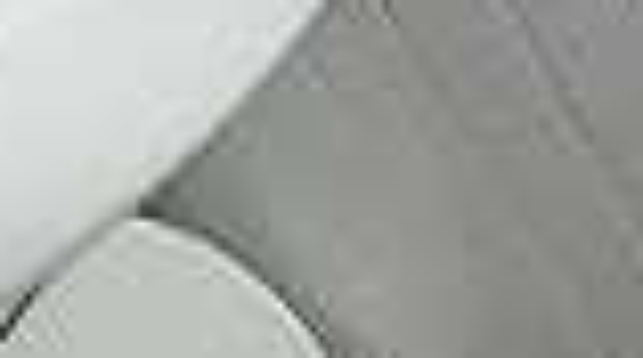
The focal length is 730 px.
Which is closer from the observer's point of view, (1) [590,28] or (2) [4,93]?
(2) [4,93]

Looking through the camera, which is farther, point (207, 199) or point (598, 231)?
point (207, 199)

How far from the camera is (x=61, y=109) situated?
202mm

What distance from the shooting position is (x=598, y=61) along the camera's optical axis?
0.455 metres

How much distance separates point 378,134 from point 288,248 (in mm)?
184

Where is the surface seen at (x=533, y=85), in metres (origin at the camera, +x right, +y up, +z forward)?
(0.142, 0.062, 0.485)

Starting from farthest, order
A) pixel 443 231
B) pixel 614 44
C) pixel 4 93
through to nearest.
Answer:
pixel 443 231 → pixel 614 44 → pixel 4 93

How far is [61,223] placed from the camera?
0.211 meters

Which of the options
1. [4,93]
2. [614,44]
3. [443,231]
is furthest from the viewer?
[443,231]

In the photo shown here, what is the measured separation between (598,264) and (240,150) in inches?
12.39

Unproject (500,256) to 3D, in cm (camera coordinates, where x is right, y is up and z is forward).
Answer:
(14.7, -6.3, 58.7)

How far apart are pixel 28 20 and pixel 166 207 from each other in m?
0.561

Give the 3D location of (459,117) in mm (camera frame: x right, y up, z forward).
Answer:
(101, 44, 528)

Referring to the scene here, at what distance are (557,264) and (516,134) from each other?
0.123 m

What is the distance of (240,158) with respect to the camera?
655mm

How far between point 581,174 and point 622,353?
0.605ft

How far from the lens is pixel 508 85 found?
49.4 centimetres

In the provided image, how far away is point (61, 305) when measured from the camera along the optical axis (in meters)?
0.551

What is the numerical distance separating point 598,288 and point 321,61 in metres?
0.280

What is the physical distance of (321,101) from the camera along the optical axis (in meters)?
0.575

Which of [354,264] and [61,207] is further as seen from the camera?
[354,264]

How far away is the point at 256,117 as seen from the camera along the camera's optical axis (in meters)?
0.615

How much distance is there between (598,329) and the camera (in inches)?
23.15
